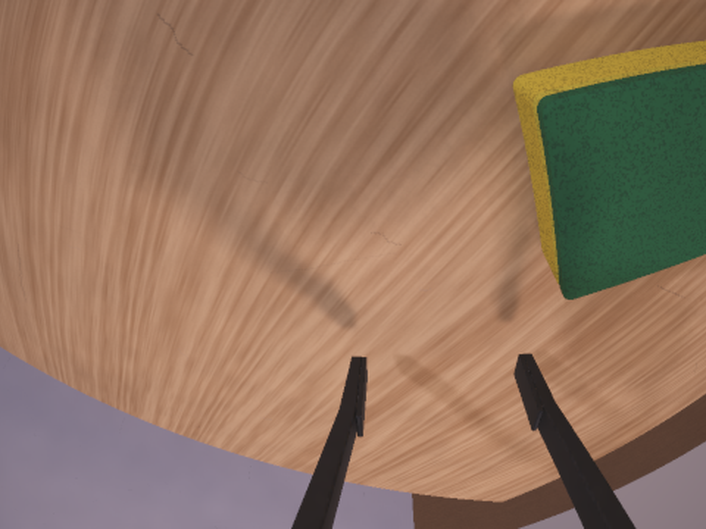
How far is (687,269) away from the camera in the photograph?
0.139 meters

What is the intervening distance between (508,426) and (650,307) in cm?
12.6

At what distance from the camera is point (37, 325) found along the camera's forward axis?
190 mm

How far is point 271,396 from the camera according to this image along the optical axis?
213 millimetres

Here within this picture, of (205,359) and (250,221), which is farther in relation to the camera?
(205,359)

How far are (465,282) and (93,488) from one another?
441 millimetres

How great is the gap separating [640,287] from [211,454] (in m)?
0.473

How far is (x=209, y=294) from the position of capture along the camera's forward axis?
0.161m

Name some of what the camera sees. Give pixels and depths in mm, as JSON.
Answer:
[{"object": "sponge", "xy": [662, 153], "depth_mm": 80}]

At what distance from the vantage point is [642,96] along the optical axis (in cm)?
7.1

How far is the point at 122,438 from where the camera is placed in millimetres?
380

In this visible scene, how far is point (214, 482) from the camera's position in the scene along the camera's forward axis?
15.98 inches

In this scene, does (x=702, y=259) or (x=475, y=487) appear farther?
(x=475, y=487)

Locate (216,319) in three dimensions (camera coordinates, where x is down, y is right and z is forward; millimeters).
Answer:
(25, -62, 172)

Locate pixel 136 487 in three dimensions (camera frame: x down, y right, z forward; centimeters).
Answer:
(24.5, -25.0, 35.1)

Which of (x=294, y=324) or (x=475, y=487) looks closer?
(x=294, y=324)

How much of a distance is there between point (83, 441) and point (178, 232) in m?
0.384

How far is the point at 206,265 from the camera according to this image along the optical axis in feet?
0.494
